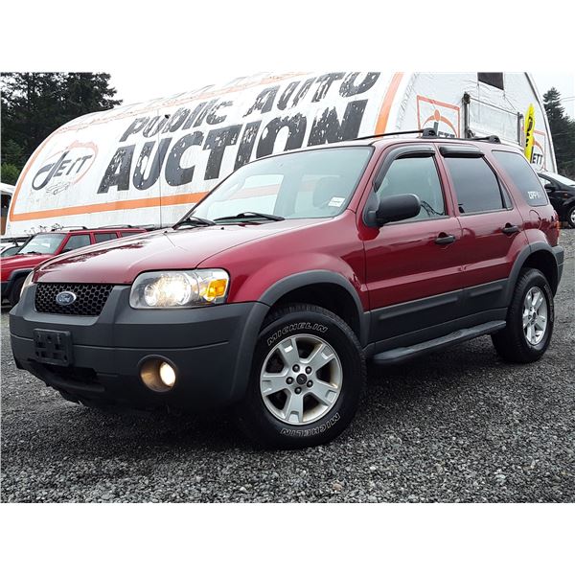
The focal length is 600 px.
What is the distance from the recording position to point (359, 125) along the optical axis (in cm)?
1401

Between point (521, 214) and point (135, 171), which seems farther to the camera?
point (135, 171)

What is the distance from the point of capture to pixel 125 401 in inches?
122

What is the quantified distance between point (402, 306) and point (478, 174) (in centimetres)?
163

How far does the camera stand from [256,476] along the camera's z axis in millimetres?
3002

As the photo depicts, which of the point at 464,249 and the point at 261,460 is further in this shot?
the point at 464,249

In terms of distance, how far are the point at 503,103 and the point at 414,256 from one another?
15896 mm

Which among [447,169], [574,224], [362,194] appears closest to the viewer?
[362,194]

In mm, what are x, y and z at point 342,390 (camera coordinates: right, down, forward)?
(313, 584, 3430)

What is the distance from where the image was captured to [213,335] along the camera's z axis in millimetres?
2982

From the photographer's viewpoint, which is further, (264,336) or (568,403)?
(568,403)

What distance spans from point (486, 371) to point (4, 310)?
1065cm

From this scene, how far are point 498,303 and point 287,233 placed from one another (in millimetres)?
2235

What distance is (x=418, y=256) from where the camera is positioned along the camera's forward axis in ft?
13.3

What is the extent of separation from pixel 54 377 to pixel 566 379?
12.2 feet

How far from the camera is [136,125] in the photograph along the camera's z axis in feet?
70.8

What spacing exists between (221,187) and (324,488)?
259 centimetres

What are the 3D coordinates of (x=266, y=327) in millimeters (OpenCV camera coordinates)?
(-109, 210, 3188)

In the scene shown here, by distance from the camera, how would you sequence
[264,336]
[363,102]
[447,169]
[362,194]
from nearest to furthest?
[264,336] < [362,194] < [447,169] < [363,102]

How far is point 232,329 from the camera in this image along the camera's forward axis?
3.02m

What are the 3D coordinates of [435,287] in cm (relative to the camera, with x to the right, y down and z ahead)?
(102, 0, 418)

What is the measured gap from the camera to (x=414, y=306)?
402 centimetres

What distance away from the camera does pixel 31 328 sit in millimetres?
3346
